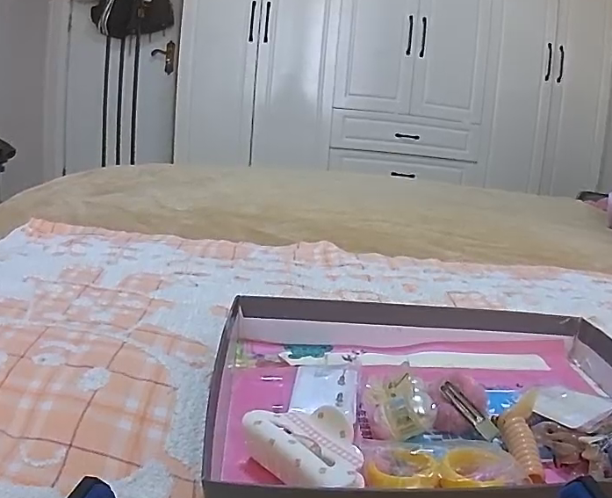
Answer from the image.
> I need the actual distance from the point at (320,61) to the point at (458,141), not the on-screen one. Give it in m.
0.83 m.
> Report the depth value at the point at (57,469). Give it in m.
0.24 m.
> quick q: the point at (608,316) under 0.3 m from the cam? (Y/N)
N.
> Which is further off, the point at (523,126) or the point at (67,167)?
The point at (67,167).
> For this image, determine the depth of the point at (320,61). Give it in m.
2.66 m.
